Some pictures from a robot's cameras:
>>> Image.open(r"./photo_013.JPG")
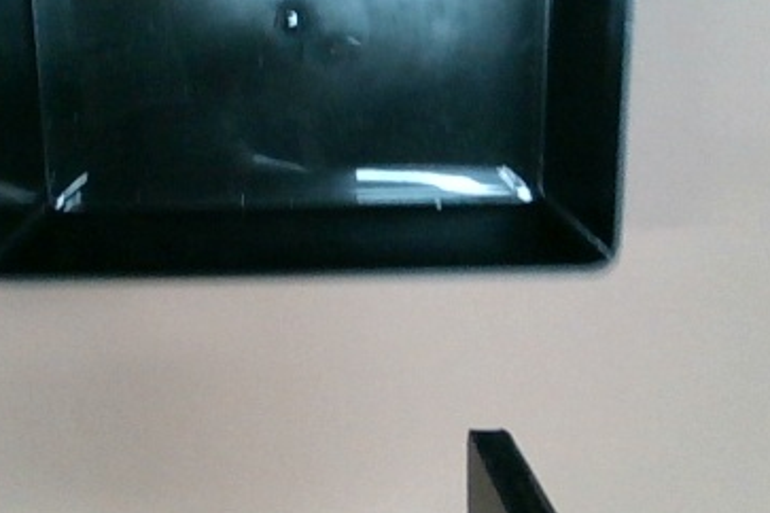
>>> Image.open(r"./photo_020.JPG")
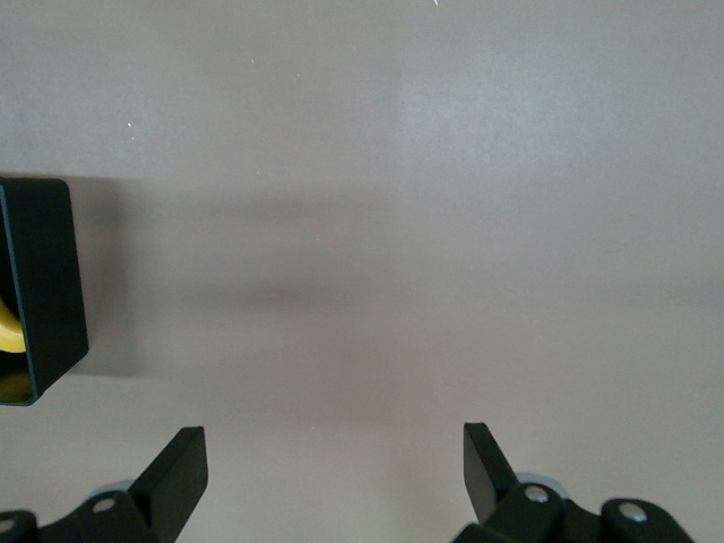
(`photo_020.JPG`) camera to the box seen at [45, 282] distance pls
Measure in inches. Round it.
18
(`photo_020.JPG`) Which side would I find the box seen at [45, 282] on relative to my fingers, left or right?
left
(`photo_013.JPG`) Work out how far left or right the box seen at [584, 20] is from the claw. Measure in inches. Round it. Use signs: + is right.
7
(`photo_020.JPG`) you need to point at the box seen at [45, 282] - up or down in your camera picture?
up
